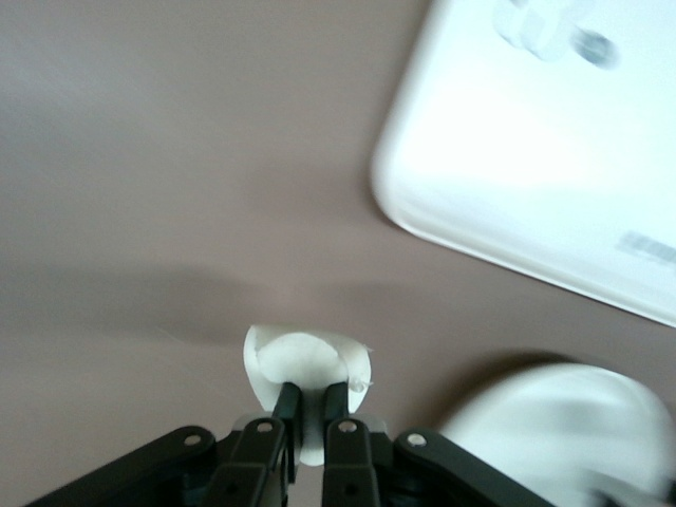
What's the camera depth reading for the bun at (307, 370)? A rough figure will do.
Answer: 14 cm
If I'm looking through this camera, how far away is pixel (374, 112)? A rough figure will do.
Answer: 23 cm
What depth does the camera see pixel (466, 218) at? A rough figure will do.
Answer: 25 cm
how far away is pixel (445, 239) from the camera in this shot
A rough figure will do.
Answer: 25 cm
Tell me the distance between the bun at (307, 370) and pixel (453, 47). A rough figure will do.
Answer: 19 cm
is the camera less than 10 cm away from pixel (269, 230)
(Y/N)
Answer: N
